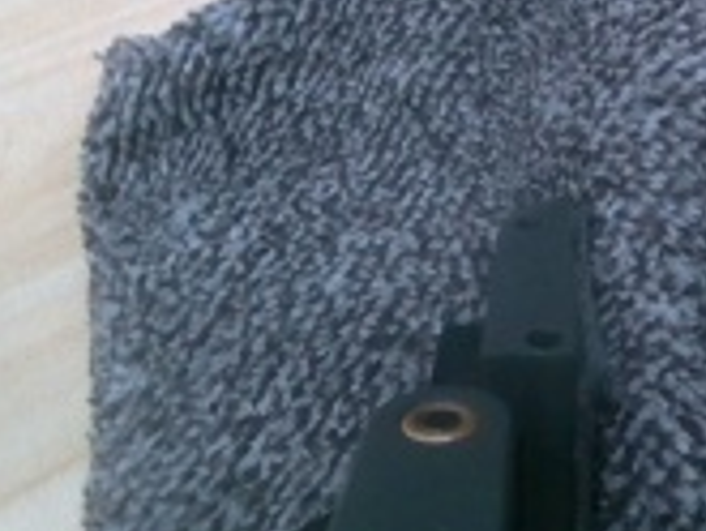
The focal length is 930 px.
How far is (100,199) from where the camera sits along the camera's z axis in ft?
0.451

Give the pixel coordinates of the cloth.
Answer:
(614, 113)

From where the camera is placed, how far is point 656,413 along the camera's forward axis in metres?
0.083

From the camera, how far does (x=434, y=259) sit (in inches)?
4.28

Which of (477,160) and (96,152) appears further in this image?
(96,152)

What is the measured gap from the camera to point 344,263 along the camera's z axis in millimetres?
115

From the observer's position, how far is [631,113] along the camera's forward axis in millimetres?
105

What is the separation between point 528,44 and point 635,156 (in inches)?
1.28

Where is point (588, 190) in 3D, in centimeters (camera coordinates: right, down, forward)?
(2.6, -0.8, 10.0)

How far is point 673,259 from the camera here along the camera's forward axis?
0.091m

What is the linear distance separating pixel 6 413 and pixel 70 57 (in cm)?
6.3

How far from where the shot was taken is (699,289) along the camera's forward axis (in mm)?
89

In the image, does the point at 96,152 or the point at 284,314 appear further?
the point at 96,152

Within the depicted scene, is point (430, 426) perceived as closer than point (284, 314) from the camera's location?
Yes

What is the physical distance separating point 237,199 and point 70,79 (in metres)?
0.054

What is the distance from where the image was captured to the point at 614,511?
81mm

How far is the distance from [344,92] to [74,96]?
5.3 centimetres

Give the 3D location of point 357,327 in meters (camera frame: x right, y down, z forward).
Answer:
(0.001, 0.007, 0.107)
